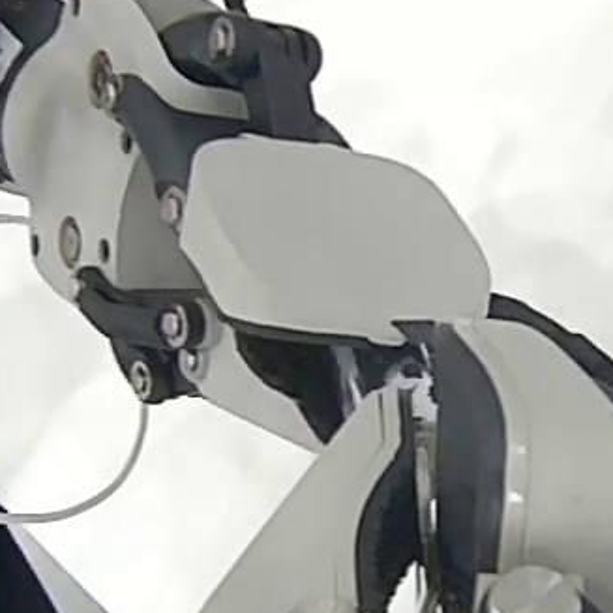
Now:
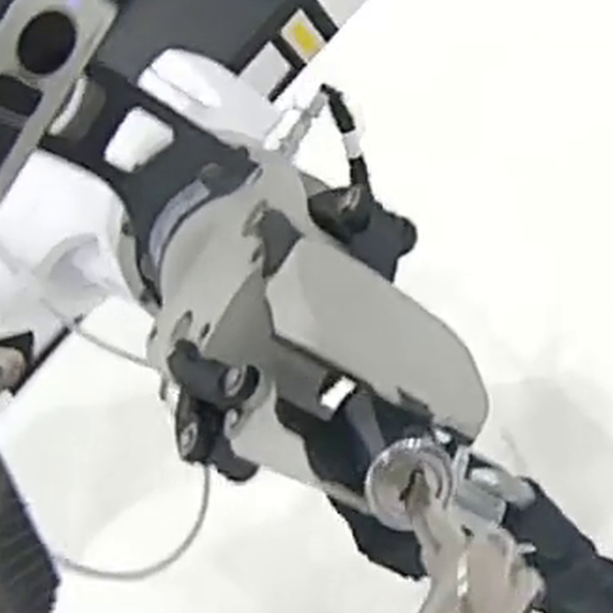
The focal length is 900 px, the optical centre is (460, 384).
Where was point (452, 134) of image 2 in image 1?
out of view
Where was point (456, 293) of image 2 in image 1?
[385, 109]
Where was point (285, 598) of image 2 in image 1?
[272, 455]
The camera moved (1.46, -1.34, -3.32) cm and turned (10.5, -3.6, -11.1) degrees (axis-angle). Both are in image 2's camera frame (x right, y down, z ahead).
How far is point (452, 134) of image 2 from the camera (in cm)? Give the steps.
Match in image 1: out of view, so can't triangulate
Depth ≈ 63.1 cm
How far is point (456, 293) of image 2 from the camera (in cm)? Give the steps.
Match in image 1: (385, 109)
Lens distortion: small
Without the rotation = (385, 109) rotated by (-10.5, 3.6, 11.1) degrees = (480, 278)
Parallax in x = 480 − 456 = 24 px
Pixels from centre = 480 − 460 = 20 px
Depth = (focal length × move right − pixels from centre × move ahead) ÷ parallax = (900 × 1.46 − 20 × (-3.32)) ÷ 24 = (1314 − (-66.4)) ÷ 24 = 1380.4 ÷ 24 = 57.5 cm
